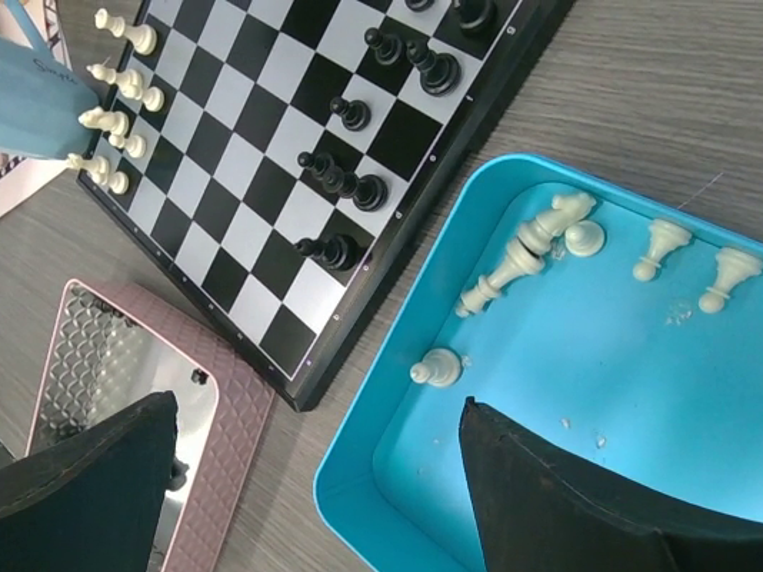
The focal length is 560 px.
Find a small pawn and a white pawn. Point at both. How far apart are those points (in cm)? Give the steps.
Small pawn: pixel (440, 365), depth ≈ 27.4 cm
White pawn: pixel (739, 265), depth ≈ 20.3 cm
Difference across the image ≈ 10.4 cm
Depth difference = 27.4 - 20.3 = 7.1 cm
Distance = √(difference across the image² + depth difference²) = √(10.4² + 7.1²) = 12.6 cm
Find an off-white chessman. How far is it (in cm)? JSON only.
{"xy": [142, 36], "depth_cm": 38.2}
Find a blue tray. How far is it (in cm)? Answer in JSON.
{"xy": [607, 363], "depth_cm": 24.3}
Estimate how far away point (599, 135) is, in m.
0.244
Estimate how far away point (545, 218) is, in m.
0.242
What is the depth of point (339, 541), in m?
0.327
